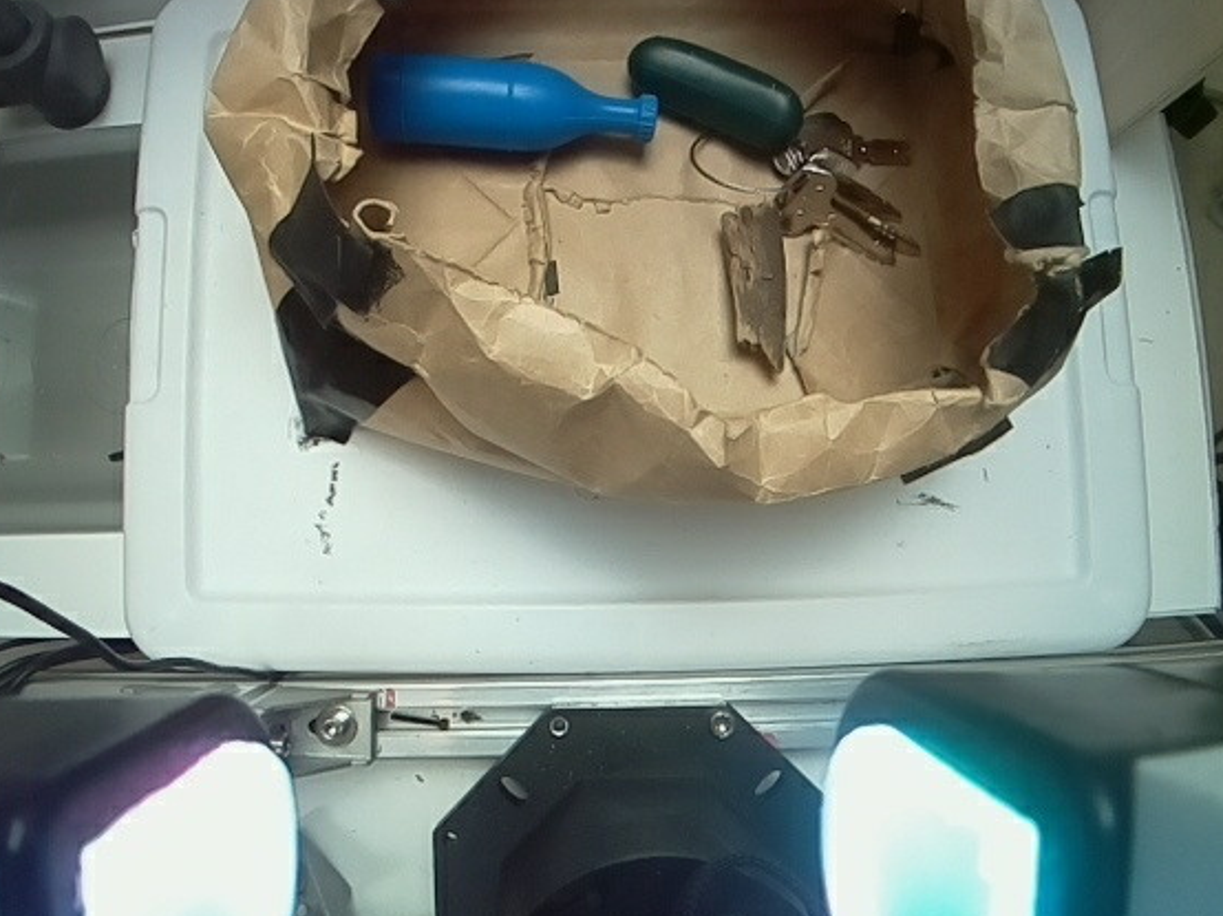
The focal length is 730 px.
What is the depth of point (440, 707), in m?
0.288
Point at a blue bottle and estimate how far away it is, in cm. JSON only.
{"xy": [431, 100], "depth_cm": 28.1}
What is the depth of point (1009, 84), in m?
0.189
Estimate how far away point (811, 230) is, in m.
0.292
